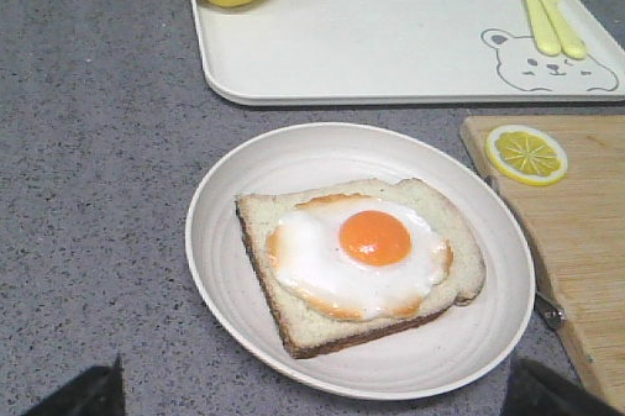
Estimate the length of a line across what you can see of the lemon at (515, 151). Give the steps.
Actual span ≈ 6.0 cm
Edge pixels: (485, 141), (568, 168)
Span in pixels = √((568 − 485)² + (168 − 141)²) = 87 px
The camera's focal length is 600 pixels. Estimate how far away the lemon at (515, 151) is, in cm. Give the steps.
Depth = focal length × actual span ÷ span in pixels = 600 × 6.0 ÷ 87 = 41.4 cm
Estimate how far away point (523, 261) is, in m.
0.36
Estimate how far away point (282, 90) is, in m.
0.46
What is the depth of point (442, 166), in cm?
39.4
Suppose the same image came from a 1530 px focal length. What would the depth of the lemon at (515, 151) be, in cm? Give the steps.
Depth = focal length × actual span ÷ span in pixels = 1530 × 6.0 ÷ 87 = 105.5 cm
